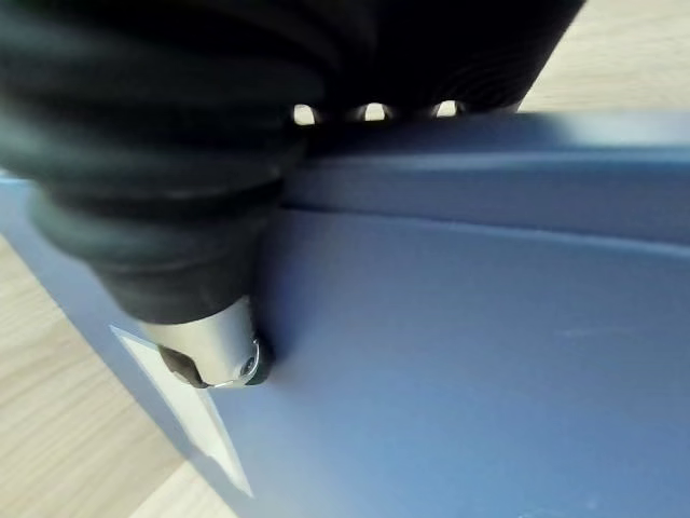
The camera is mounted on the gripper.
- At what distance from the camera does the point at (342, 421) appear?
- 10.7 cm
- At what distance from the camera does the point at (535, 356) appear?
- 6.2 cm
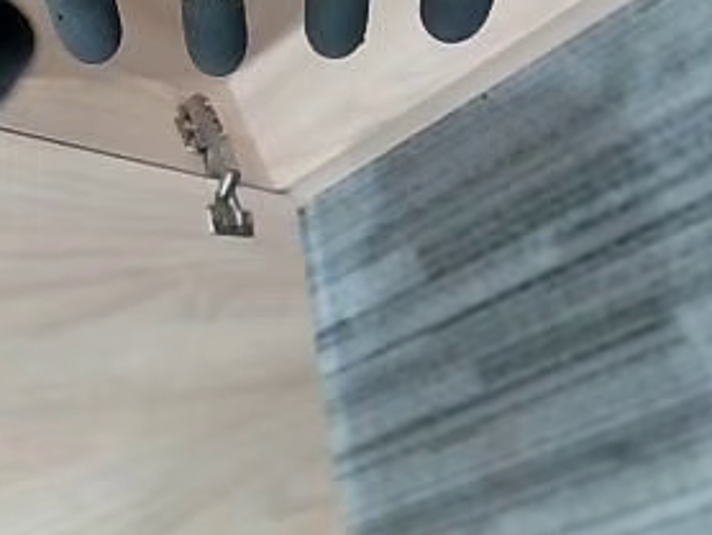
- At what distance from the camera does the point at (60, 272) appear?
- 36.6 cm
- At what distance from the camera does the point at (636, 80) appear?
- 63.0 cm
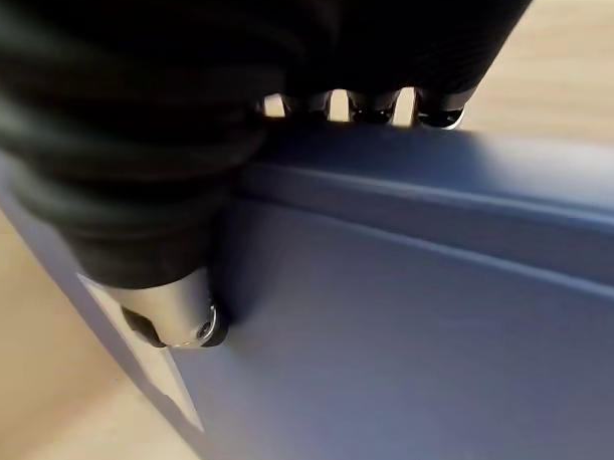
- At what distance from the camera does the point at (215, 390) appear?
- 14.1 cm
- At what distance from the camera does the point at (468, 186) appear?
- 5.1 cm
